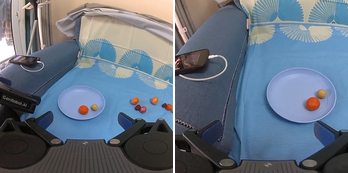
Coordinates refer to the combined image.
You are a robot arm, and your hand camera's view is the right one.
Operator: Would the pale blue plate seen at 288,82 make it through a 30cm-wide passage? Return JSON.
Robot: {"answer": true}
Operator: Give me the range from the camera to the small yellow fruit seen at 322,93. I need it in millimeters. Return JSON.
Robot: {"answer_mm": 382}
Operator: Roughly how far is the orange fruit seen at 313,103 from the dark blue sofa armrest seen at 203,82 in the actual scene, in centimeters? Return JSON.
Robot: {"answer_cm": 27.4}
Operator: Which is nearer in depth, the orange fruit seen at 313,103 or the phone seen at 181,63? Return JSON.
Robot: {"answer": "phone"}
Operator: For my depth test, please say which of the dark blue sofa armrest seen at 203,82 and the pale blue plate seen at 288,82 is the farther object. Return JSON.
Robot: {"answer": "pale blue plate"}
